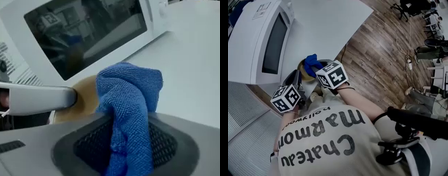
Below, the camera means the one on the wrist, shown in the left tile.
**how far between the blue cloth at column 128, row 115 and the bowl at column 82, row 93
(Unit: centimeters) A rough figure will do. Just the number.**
8

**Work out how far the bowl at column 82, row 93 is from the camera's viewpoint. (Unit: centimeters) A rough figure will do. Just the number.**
15

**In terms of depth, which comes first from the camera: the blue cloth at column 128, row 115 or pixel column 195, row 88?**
blue cloth at column 128, row 115

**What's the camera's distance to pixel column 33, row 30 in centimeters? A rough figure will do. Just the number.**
18

